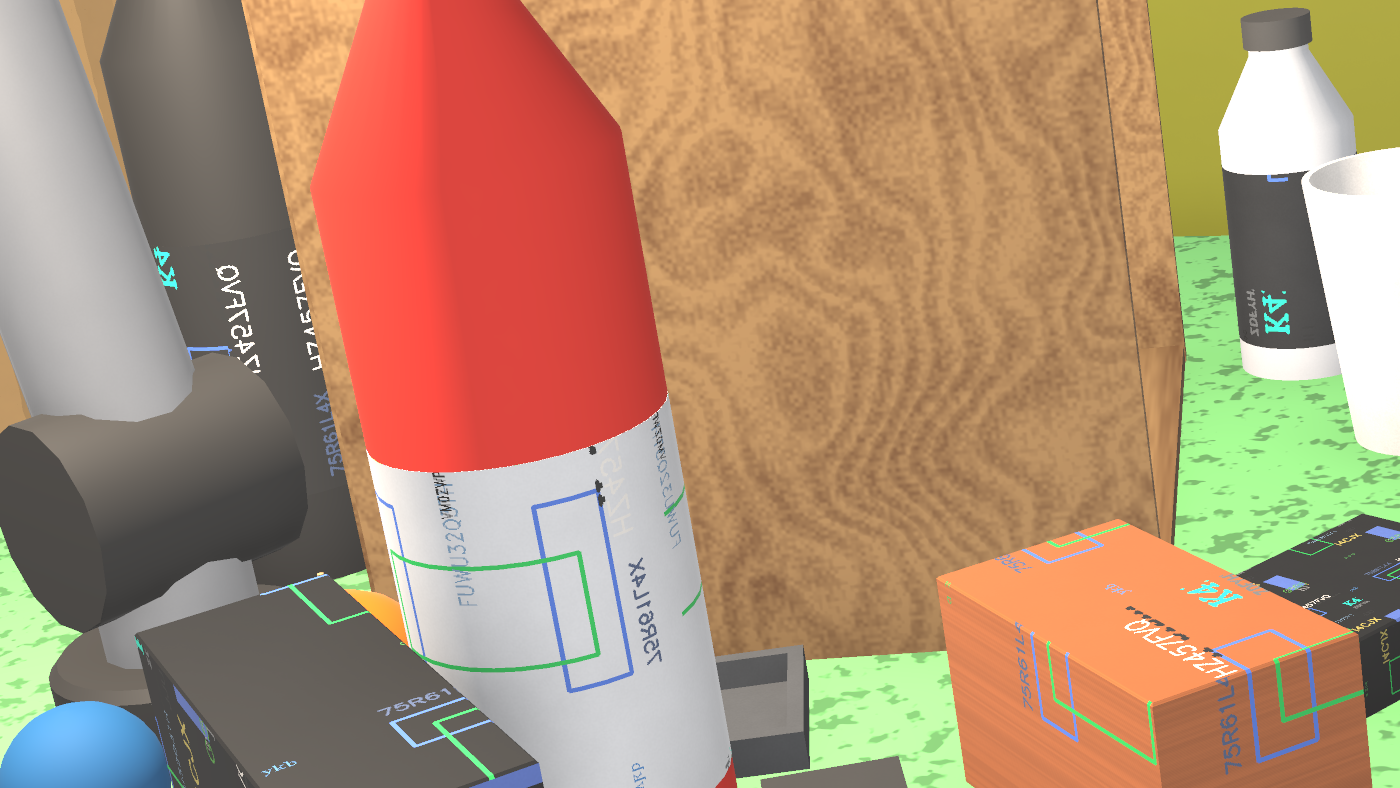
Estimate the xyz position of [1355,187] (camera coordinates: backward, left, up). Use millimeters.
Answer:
(-1012, -273, 86)

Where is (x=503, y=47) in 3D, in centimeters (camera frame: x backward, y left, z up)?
(-64.9, 5.2, 9.2)

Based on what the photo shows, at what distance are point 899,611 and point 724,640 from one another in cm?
6.6

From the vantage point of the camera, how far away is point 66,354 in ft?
2.846

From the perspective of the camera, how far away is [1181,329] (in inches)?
45.03

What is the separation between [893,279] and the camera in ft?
2.744

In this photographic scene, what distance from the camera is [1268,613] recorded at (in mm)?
688

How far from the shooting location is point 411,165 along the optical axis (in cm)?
64.0

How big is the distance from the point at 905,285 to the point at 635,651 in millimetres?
208

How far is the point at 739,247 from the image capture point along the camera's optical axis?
0.844 meters

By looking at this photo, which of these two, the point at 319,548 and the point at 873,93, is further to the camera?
the point at 319,548

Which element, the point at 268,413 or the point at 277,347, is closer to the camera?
the point at 268,413

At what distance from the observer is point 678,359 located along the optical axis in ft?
2.828

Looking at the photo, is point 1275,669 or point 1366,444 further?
point 1366,444

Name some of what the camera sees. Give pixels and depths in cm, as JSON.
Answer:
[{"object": "bottle", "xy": [1267, 199], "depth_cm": 107.4}]

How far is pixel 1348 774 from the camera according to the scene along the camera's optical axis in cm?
67.7

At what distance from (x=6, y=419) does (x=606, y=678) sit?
2948 mm

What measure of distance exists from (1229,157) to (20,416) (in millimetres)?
2687
